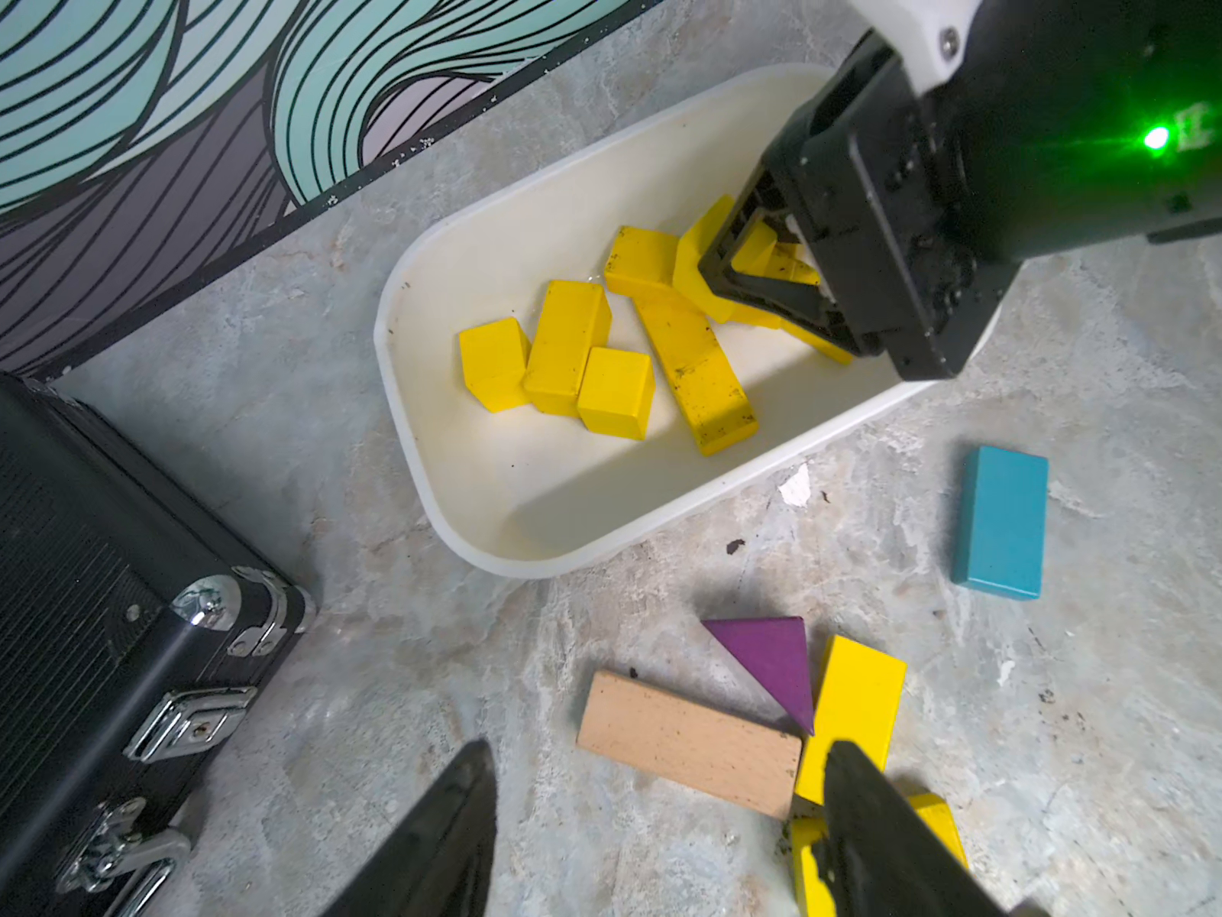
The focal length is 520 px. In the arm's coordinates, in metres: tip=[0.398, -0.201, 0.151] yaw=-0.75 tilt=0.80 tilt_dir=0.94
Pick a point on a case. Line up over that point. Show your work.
Case: pixel (53, 557)
Going straight down, the gripper lands at: (697, 697)
Gap right in the image ~ -0.261 m
Gap up in the image ~ 0.055 m
Image right, in the arm's axes = (cos(yaw), sin(yaw)) = (cos(-0.75), sin(-0.75)) = (0.732, -0.682)
Image up, in the arm's axes = (-sin(yaw), cos(yaw)) = (0.682, 0.732)
Move = gap right * image right + gap up * image up = -0.261 * (0.732, -0.682) + 0.055 * (0.682, 0.732) = (-0.154, 0.218) m
New position = tip + move = (0.398, -0.201) + (-0.154, 0.218) = (0.244, 0.017) m
Length of the move = sqrt((-0.154)**2 + 0.218**2) = 0.267 m
Lined up to begin with (within 0.02 m)? 0.267 >= 0.02, so no
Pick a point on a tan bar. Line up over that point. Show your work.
Tan bar: pixel (686, 742)
Going straight down, the gripper lands at: (697, 697)
Gap right in the image ~ -0.004 m
Gap up in the image ~ -0.015 m
Image right, in the arm's axes = (cos(yaw), sin(yaw)) = (cos(-0.75), sin(-0.75)) = (0.732, -0.682)
Image up, in the arm's axes = (-sin(yaw), cos(yaw)) = (0.682, 0.732)
Move = gap right * image right + gap up * image up = -0.004 * (0.732, -0.682) + (-0.015) * (0.682, 0.732) = (-0.013, -0.008) m
New position = tip + move = (0.398, -0.201) + (-0.013, -0.008) = (0.385, -0.209) m
Length of the move = sqrt((-0.013)**2 + (-0.008)**2) = 0.015 m
Lined up to begin with (within 0.02 m)? 0.015 < 0.02, so yes
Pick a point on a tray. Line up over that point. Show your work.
Tray: pixel (554, 493)
Going straight down, the gripper lands at: (697, 697)
Gap right in the image ~ -0.069 m
Gap up in the image ~ 0.089 m
Image right, in the arm's axes = (cos(yaw), sin(yaw)) = (cos(-0.75), sin(-0.75)) = (0.732, -0.682)
Image up, in the arm's axes = (-sin(yaw), cos(yaw)) = (0.682, 0.732)
Move = gap right * image right + gap up * image up = -0.069 * (0.732, -0.682) + 0.089 * (0.682, 0.732) = (0.010, 0.112) m
New position = tip + move = (0.398, -0.201) + (0.010, 0.112) = (0.408, -0.089) m
Length of the move = sqrt(0.010**2 + 0.112**2) = 0.112 m
Lined up to begin with (within 0.02 m)? 0.112 >= 0.02, so no
